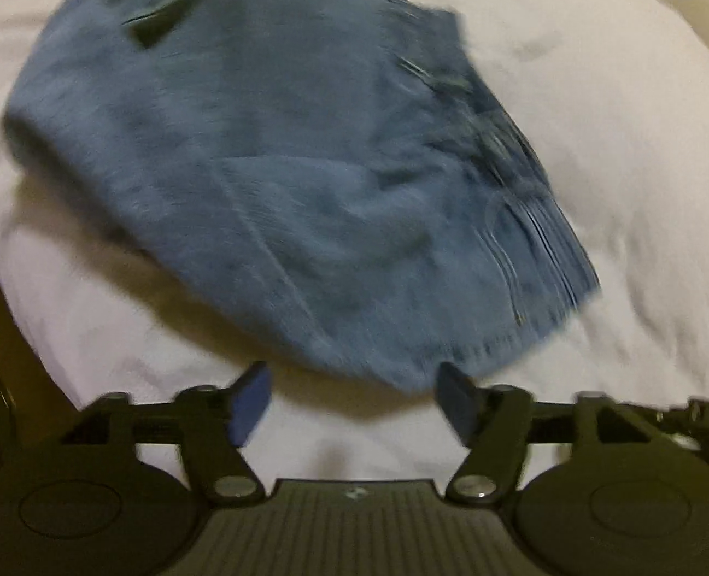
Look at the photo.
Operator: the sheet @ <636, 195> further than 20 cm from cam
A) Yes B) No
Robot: A
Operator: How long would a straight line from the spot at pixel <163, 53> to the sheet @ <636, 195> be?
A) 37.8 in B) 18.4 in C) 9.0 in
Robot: B
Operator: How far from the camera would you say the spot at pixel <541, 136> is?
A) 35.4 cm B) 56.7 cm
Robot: A
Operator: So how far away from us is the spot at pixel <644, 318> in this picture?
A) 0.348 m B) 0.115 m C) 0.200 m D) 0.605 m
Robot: A
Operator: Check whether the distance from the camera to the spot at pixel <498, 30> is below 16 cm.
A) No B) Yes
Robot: A
